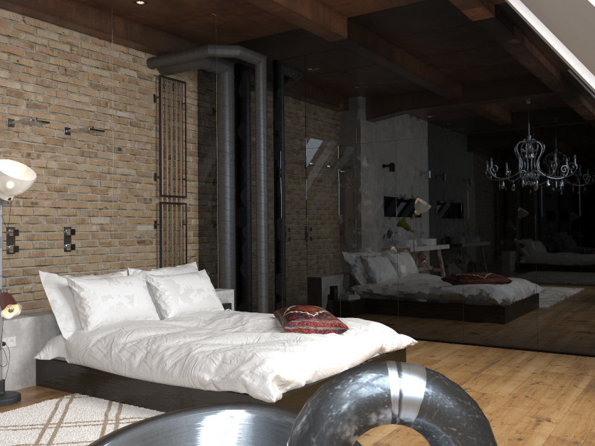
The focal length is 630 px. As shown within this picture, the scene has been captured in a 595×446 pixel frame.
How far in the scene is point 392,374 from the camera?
0.98 m

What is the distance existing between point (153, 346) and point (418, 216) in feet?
10.8

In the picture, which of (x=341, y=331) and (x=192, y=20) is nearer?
(x=341, y=331)

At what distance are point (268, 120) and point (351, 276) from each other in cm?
206

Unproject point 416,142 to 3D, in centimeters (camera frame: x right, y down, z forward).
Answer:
(119, -80, 634)

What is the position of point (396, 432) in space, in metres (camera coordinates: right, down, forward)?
(0.53, 1.13, 3.45)

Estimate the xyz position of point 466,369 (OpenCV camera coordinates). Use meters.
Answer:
(1.31, 1.14, 4.99)

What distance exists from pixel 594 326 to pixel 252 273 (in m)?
3.63

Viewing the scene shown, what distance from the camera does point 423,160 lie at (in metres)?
6.30

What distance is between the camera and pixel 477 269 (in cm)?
602

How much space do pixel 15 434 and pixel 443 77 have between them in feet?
15.8

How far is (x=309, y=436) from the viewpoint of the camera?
97 cm

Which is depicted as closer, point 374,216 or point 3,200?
point 3,200

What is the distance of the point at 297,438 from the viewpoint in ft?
3.23

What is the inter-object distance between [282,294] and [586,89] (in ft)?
12.2

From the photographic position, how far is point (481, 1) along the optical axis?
5.58m

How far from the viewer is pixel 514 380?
4623mm

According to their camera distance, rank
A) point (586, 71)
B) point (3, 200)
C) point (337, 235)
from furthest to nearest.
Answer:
point (337, 235), point (586, 71), point (3, 200)

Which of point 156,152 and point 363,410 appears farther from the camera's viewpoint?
point 156,152

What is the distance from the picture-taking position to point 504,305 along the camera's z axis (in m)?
5.89

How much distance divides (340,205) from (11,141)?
343 cm

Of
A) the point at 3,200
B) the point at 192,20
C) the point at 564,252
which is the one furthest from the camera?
the point at 192,20

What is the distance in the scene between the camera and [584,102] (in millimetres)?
5537
